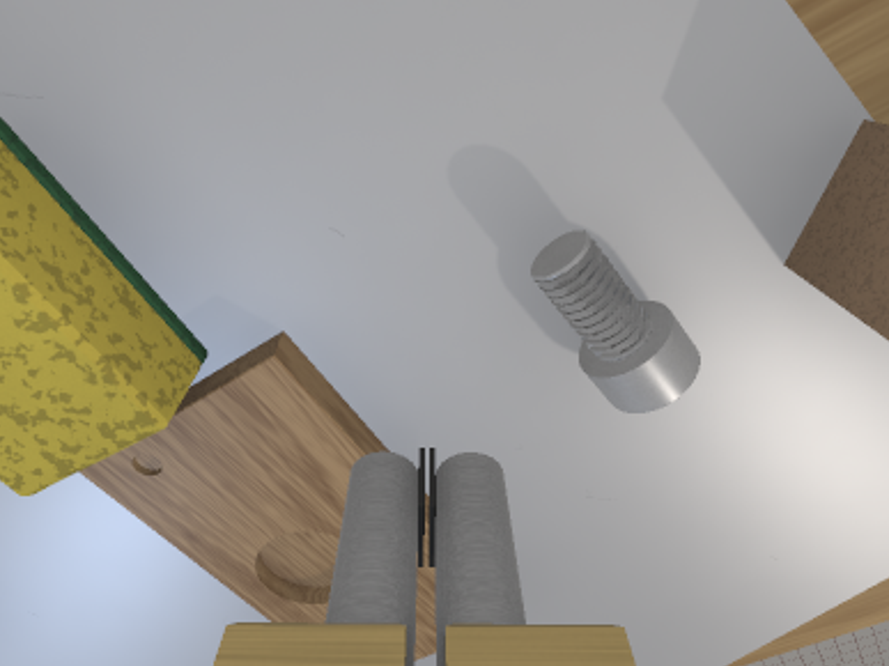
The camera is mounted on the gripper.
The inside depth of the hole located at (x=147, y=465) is 3 millimeters.
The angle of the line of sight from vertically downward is 30°.
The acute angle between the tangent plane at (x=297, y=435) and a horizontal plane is 0°.
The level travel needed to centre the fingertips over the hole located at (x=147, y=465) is 110 millimeters.
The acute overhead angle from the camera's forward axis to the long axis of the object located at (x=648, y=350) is 35°.
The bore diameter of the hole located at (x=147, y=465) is 10 millimeters.
